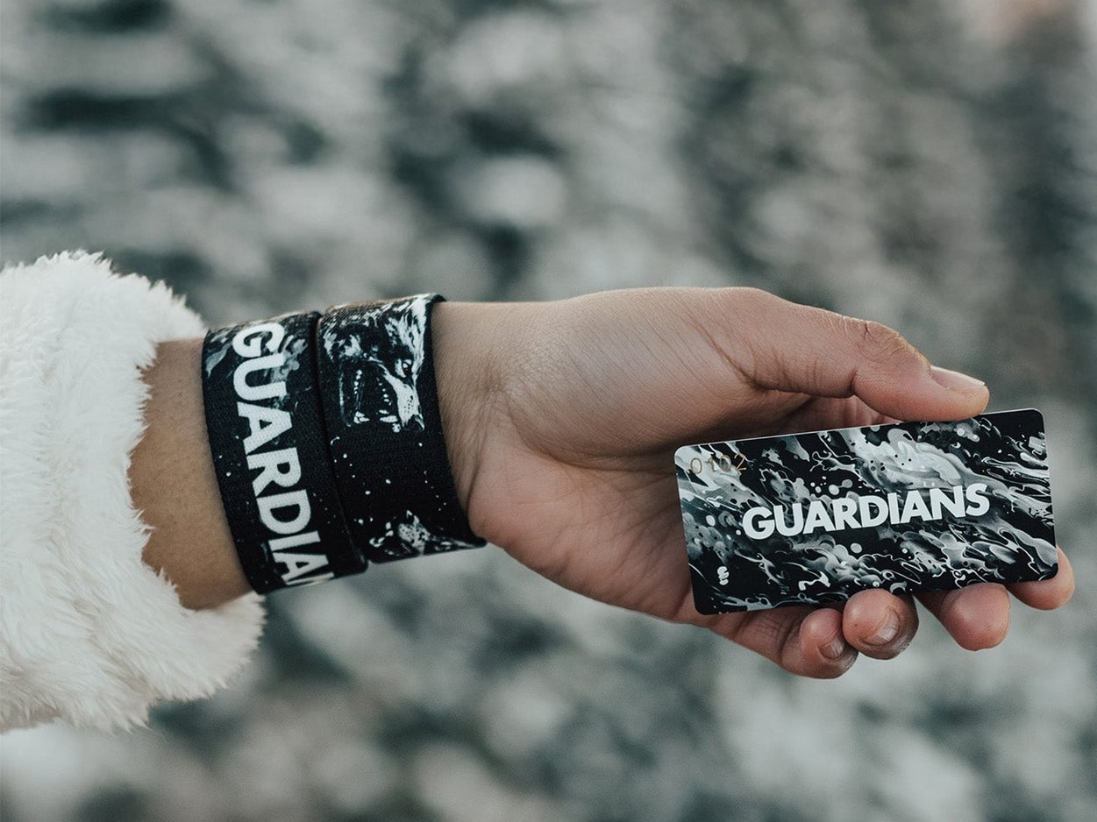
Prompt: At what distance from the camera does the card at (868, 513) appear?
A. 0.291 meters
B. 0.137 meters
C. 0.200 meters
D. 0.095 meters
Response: A

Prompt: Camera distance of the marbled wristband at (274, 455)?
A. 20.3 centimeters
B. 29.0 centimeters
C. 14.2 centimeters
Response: B

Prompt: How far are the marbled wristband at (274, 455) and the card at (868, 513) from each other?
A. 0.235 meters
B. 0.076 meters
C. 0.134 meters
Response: C

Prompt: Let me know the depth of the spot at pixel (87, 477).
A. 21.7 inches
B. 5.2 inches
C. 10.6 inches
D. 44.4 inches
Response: C

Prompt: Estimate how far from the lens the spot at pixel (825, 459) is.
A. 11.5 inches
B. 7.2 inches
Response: A

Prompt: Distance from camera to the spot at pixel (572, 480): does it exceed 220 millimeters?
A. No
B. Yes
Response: B

